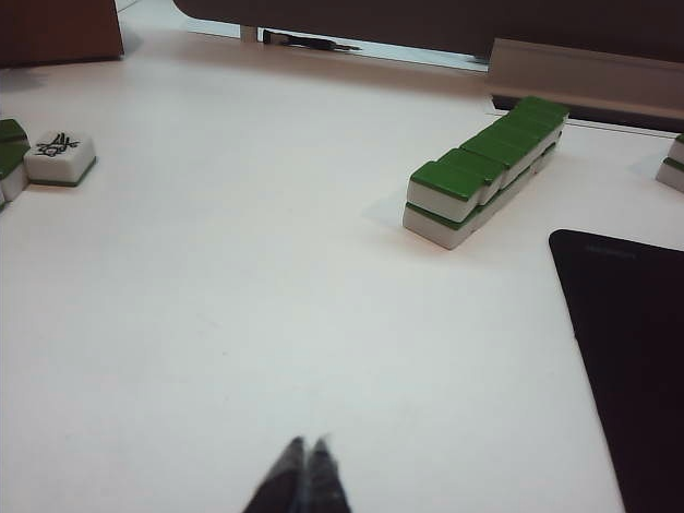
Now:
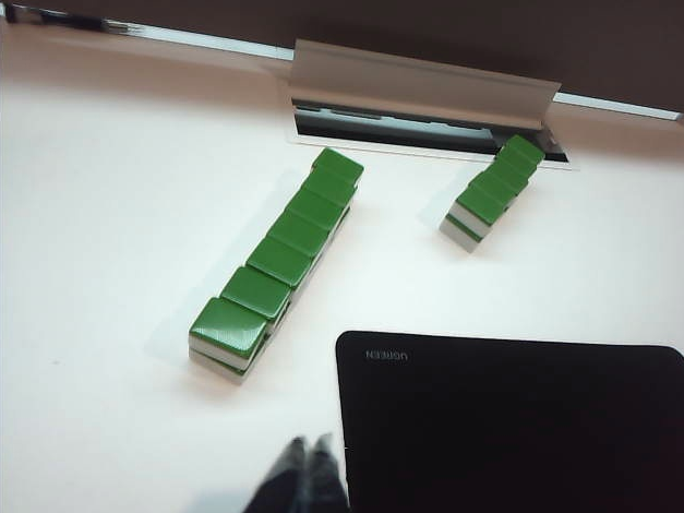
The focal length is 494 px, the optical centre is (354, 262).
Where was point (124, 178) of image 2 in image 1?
[348, 121]
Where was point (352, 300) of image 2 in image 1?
[564, 214]
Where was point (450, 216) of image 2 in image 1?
[669, 160]
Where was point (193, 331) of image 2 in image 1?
[412, 177]
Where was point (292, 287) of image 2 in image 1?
[507, 165]
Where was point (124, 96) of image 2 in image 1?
[348, 82]
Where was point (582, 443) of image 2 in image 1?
out of view
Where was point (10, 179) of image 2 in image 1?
[263, 114]
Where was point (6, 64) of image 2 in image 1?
[262, 63]
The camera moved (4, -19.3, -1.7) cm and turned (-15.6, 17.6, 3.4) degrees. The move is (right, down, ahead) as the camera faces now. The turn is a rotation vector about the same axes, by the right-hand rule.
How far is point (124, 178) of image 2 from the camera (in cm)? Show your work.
Same point in image 1: (348, 121)
Lens distortion: small
Corrected for the turn = (348, 121) rotated by (15.6, -17.6, -3.4) degrees = (163, -51)
Disparity in y = -51 − 178 = -229 px
Pixels from centre = -51 − 262 = -313 px
Depth = (focal length × move down − pixels from centre × move ahead) / disparity = (494 × (-19.3) − (-313) × (-1.7)) / (-229) = (-9534.2 − 532.1) / (-229) = -10066.3 / (-229) = 44.0 cm
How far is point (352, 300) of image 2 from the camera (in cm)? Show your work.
Same point in image 1: (564, 214)
Lens distortion: small
Corrected for the turn = (564, 214) rotated by (15.6, -17.6, -3.4) degrees = (401, 71)
Disparity in y = 71 − 300 = -229 px
Pixels from centre = 71 − 262 = -191 px
Depth = (focal length × move down − pixels from centre × move ahead) / disparity = (494 × (-19.3) − (-191) × (-1.7)) / (-229) = (-9534.2 − 324.7) / (-229) = -9858.9 / (-229) = 43.1 cm
